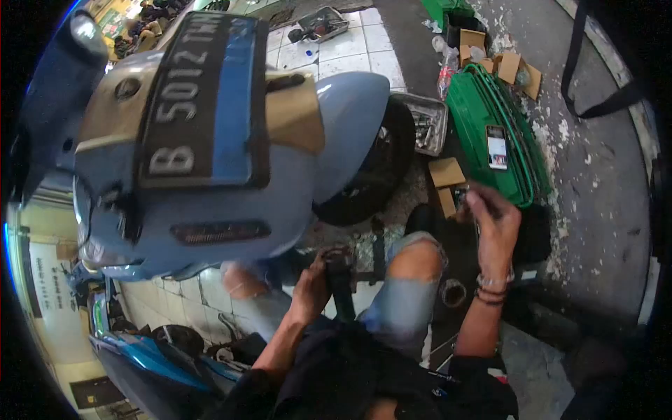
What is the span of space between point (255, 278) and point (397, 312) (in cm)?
32.9

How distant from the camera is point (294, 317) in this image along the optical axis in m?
0.330

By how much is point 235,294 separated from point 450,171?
34.48 inches

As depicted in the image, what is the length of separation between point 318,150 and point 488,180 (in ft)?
2.155

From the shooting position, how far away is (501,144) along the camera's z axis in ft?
1.872

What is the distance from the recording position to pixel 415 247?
370 millimetres

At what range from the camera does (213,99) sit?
0.570ft

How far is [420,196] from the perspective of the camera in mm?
869

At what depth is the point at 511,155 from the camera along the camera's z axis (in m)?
0.567

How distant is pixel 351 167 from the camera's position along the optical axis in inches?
17.98

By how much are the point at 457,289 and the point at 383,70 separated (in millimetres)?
1127

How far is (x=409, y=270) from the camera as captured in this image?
1.157 ft

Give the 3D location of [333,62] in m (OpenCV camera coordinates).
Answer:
(-0.027, -0.868, 1.073)

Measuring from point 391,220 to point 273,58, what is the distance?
1.339 meters

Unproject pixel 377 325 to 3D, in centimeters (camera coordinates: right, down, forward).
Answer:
(9.2, 27.1, 43.6)

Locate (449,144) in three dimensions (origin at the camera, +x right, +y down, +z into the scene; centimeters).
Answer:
(51.2, -29.0, 86.6)

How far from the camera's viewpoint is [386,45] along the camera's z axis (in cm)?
98.9

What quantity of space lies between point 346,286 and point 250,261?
10.58 inches
